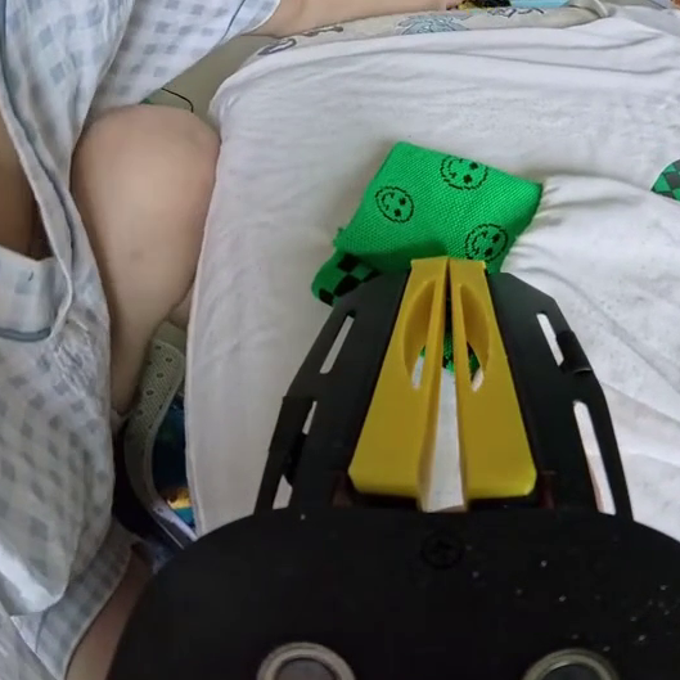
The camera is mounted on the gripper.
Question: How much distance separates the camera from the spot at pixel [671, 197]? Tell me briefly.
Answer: About 16.4 cm from the camera.

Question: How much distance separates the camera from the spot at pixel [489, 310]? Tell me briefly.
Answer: About 8.8 cm from the camera.

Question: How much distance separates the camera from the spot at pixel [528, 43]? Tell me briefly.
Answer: About 22.9 cm from the camera.

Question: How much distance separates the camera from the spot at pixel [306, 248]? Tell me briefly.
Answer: About 23.2 cm from the camera.

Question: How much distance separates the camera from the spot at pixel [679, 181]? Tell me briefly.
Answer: About 16.4 cm from the camera.

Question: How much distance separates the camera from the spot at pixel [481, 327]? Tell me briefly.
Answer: About 8.9 cm from the camera.

